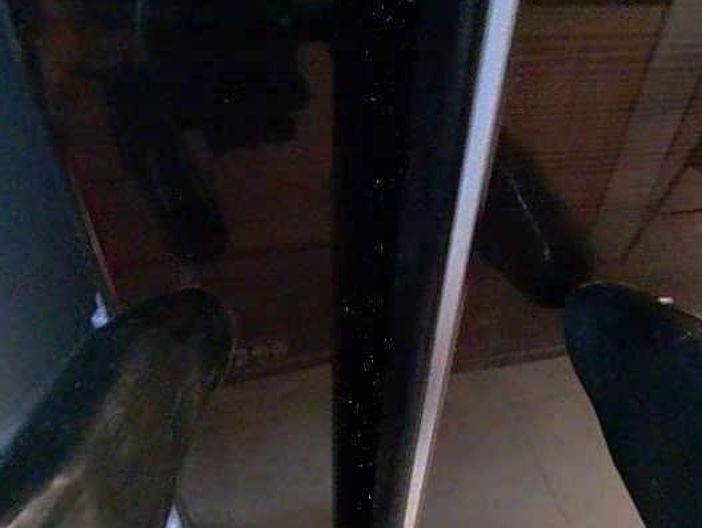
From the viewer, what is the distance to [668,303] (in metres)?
0.081

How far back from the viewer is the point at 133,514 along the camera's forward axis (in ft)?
0.212

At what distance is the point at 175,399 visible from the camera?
2.93 inches

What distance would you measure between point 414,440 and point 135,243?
0.079 metres

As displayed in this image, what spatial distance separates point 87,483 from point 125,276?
5.4 centimetres

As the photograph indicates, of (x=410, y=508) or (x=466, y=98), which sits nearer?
(x=466, y=98)

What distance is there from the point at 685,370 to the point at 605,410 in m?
0.019

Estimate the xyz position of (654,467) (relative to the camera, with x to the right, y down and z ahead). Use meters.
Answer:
(0.041, 0.027, 0.070)

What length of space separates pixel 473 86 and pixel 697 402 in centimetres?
5.4

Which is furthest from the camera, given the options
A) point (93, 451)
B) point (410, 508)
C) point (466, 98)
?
point (410, 508)

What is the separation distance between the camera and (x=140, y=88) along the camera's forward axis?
8.9 cm

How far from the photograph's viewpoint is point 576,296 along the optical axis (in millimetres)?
100

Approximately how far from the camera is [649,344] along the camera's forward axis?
74mm

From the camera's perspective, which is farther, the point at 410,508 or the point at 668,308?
the point at 410,508

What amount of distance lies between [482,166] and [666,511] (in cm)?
5.6

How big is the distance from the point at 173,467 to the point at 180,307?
0.024 meters

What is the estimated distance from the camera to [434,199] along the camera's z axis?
9.1 cm

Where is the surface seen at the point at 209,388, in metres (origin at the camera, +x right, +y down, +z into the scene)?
(-0.023, 0.020, 0.088)

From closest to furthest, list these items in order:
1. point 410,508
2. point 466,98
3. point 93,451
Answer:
point 93,451 → point 466,98 → point 410,508

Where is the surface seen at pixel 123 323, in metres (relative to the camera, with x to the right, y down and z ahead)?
(-0.032, 0.008, 0.077)

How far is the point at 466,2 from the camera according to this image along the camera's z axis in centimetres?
7.9

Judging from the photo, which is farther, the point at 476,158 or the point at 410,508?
the point at 410,508

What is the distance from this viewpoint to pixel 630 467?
0.246ft
